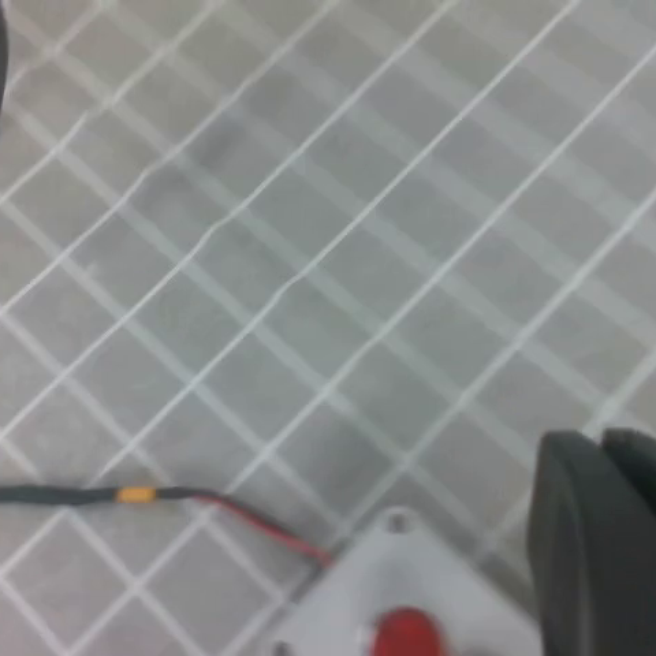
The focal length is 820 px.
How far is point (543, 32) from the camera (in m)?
0.435
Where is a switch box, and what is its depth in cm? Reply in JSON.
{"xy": [397, 602], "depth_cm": 28.8}
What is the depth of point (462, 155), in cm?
41.6
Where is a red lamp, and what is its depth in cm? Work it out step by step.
Pixel: (406, 636)
Edges: (375, 631), (439, 631)
Apparent size = 439 - 375 = 64 px
Physical size ~ 2.1 cm
Distance = focal length * physical size / apparent size = 820 * 2.1 / 64 = 26.9 cm
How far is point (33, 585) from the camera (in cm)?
36.5
